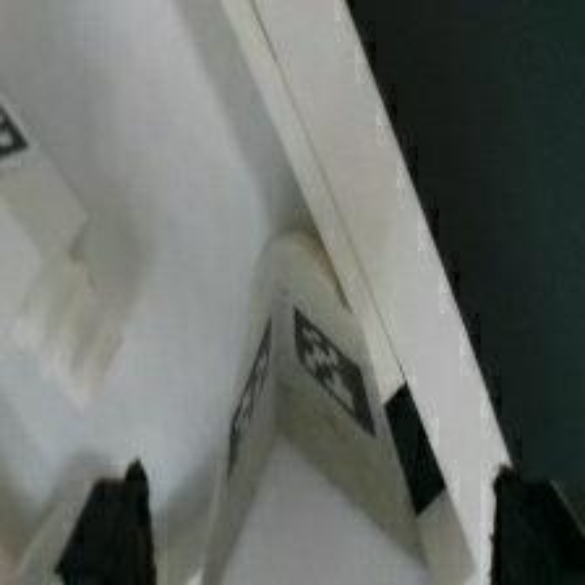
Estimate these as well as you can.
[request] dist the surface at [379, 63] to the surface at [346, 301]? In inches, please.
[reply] Just about 1.9 in.
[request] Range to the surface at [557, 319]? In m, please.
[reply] 0.164 m or so.
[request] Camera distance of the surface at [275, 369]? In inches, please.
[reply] Close to 3.2 in.
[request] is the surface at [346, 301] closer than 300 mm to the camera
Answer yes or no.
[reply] yes
